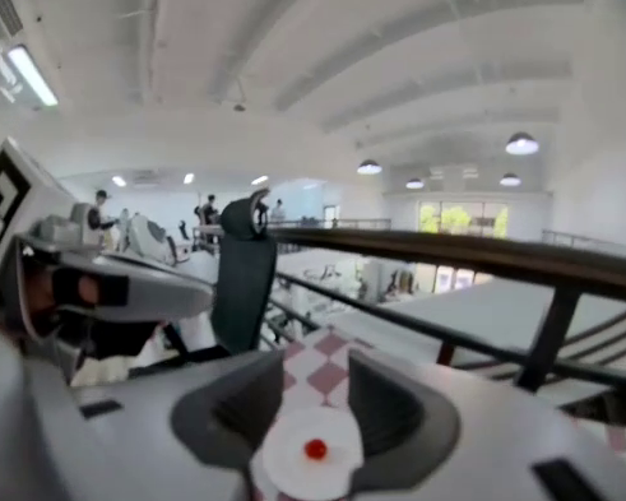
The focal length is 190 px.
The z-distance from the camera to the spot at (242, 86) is 3041mm.
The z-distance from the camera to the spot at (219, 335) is 732mm.
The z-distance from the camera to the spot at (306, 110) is 4186mm.
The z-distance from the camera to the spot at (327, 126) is 4954mm.
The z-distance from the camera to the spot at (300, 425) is 253mm.
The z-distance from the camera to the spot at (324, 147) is 5187mm.
